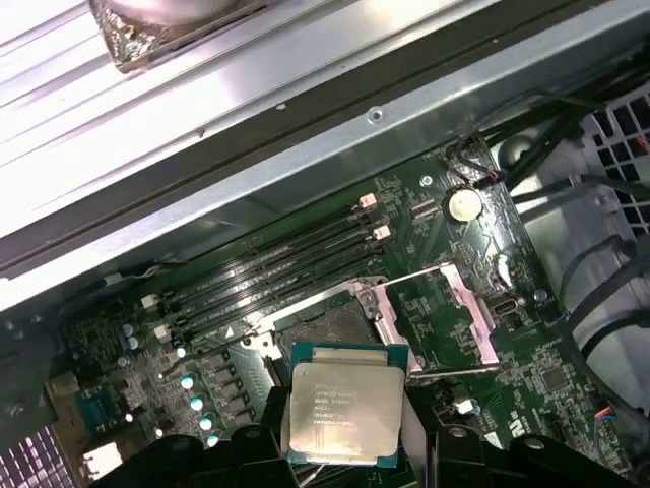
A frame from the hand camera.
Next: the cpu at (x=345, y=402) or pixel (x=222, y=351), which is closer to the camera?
cpu at (x=345, y=402)
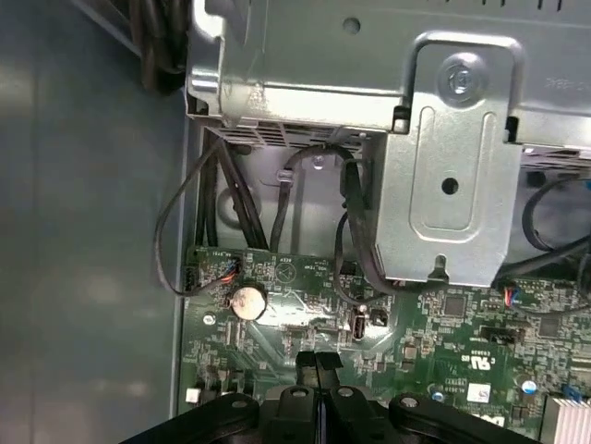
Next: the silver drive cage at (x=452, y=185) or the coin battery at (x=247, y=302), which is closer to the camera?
silver drive cage
